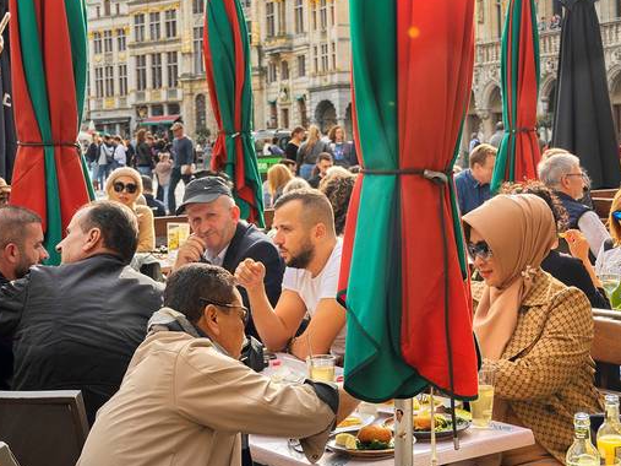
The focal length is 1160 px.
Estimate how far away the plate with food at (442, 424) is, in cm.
366.6
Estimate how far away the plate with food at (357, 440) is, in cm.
352.0
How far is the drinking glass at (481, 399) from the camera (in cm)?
374.2
